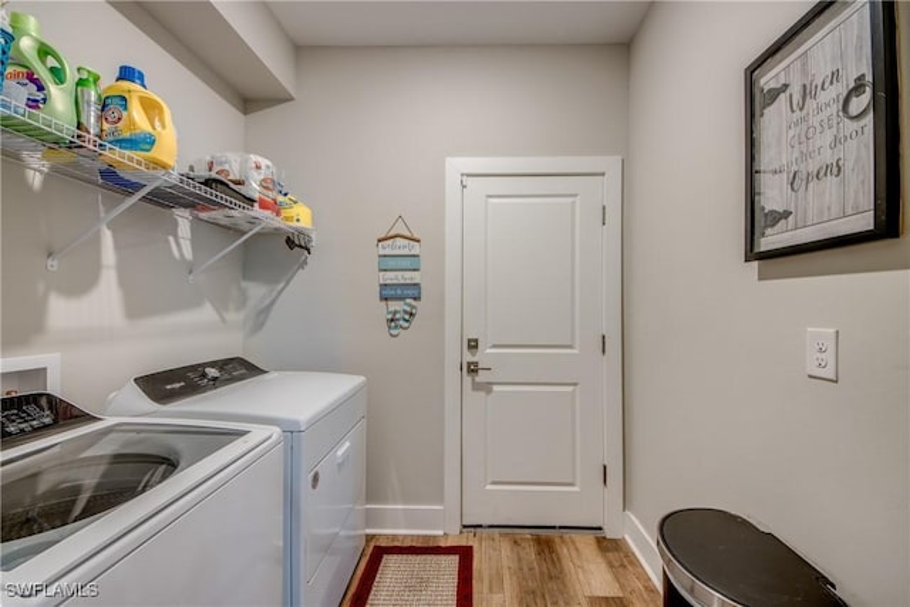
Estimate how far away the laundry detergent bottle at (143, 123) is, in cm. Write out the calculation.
Endpoints: (121, 65), (172, 168)
Real span ≈ 32.0 cm
Apparent span = √((172 − 121)² + (168 − 65)²) = 115 px
Focal length ≈ 420 px
Distance from the camera = focal length × real span ÷ apparent span = 420 × 32.0 ÷ 115 = 116.9 cm
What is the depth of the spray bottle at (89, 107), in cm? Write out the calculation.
Endpoints: (89, 68), (89, 138)
Real span ≈ 17.6 cm
Apparent span = 138 − 68 = 70 px
Distance from the camera = focal length × real span ÷ apparent span = 420 × 17.6 ÷ 70 = 105.6 cm
